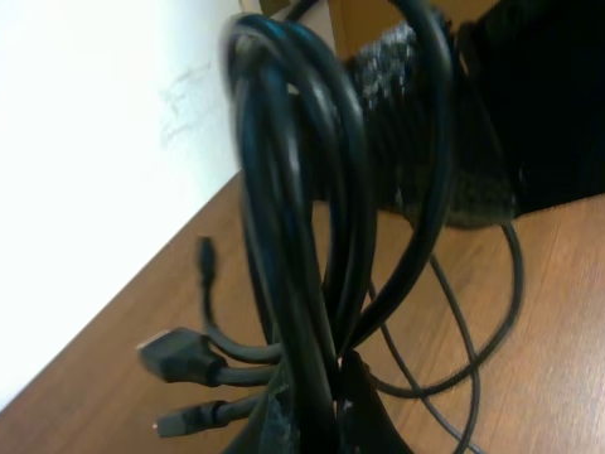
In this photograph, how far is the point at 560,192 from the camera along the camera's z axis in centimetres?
10.3

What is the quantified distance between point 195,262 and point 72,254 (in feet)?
0.495

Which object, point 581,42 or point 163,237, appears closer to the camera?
point 581,42

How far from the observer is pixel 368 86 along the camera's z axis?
0.103 m

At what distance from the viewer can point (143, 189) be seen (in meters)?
0.575

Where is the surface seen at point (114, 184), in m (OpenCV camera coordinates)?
(-0.240, -0.054, 0.538)

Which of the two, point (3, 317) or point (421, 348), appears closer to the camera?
point (421, 348)

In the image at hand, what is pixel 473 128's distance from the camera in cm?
11.2

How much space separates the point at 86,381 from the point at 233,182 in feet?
1.180

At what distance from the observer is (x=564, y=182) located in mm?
102

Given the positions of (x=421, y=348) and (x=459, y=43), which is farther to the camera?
(x=421, y=348)

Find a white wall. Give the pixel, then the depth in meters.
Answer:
(52,150), 0.468 meters

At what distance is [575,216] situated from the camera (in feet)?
1.646

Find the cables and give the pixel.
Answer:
(298,189)

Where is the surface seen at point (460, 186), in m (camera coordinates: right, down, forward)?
(0.042, -0.011, 0.106)

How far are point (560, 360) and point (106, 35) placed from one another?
23.77 inches

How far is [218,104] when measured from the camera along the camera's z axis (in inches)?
25.49

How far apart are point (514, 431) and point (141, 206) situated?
1.695ft

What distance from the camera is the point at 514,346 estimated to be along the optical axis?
40.8 cm
